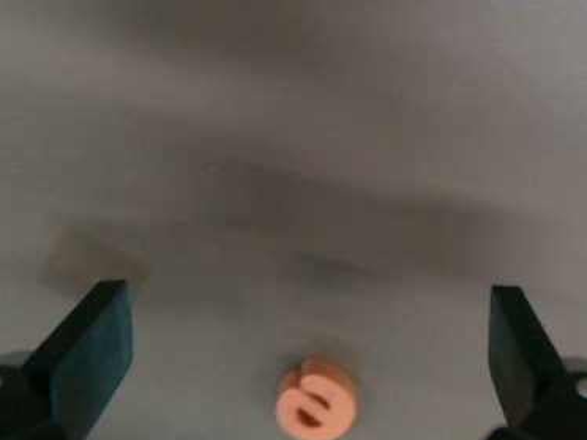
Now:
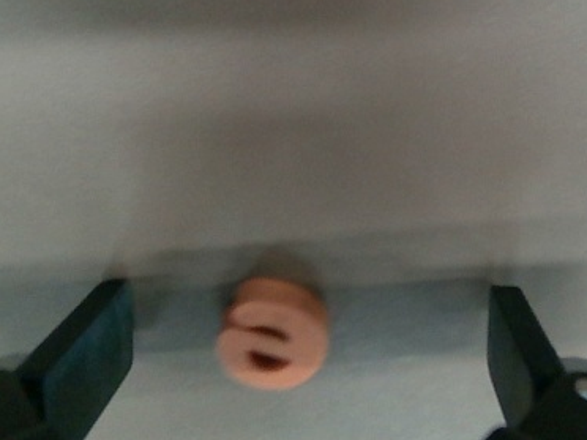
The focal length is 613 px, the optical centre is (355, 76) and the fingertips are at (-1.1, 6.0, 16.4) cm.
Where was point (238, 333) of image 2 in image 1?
[298, 393]
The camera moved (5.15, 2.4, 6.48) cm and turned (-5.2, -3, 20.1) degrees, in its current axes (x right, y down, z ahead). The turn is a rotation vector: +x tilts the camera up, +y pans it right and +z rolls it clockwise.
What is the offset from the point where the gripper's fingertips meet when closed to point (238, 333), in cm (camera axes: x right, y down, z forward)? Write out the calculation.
Match in image 1: (298, 393)
Lens distortion: small
Without the rotation = (298, 393) rotated by (5.2, 3, -20.1) degrees = (430, 322)
Disparity in x = 430 − 238 = 192 px
Pixels from centre = 430 − 355 = 75 px
Depth = (focal length × move right − pixels from centre × move ahead) ÷ disparity = (613 × 5.15 − 75 × 6.48) ÷ 192 = (3156.95 − 486) ÷ 192 = 2670.95 ÷ 192 = 13.9 cm
Right of the camera = (x − centre x) × depth ÷ focal length = (238 − 355) × 13.9 ÷ 613 = -2.7 cm
Down from the camera = (y − centre y) × depth ÷ focal length = (333 − 76) × 13.9 ÷ 613 = 5.8 cm
Offset = (right, down, depth) − fingertips = (-2.7, 5.8, 13.9) − (-1.1, 6.0, 16.4) = (-1.6, -0.2, -2.5) cm
Would closing now pinch that exact spot? yes
